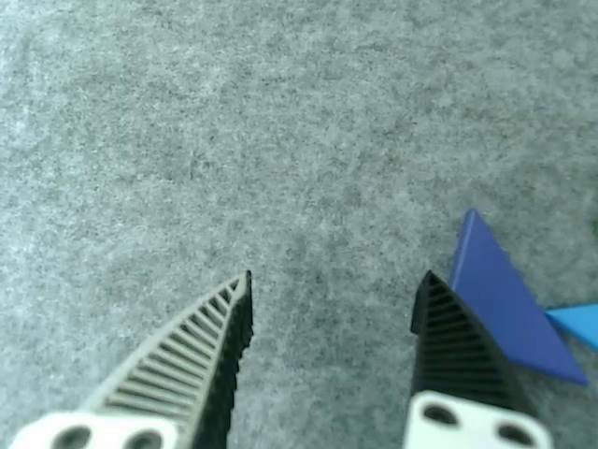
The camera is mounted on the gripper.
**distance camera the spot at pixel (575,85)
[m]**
Roughly 0.156 metres from the viewpoint.

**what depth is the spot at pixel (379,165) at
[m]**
The camera is 0.155 metres from the spot at pixel (379,165).

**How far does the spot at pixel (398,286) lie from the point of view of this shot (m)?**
Roughly 0.144 metres from the viewpoint.

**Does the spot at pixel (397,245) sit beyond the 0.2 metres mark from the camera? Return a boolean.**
False

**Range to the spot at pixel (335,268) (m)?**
The spot at pixel (335,268) sits about 0.147 metres away.

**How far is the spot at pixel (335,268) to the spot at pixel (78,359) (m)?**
My estimate is 0.098 metres.

